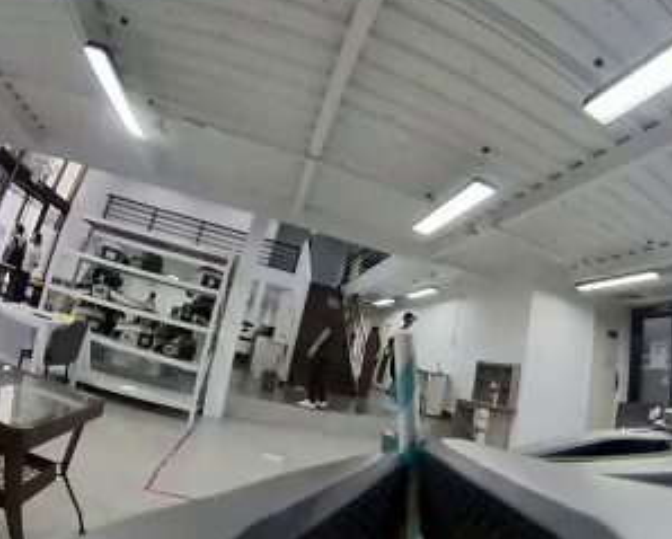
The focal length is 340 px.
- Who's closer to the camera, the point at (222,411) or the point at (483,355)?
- The point at (222,411).
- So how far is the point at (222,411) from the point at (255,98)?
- 3.10 m.
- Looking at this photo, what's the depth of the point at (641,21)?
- 1.02 m.
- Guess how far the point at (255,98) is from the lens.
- 2.56 m.
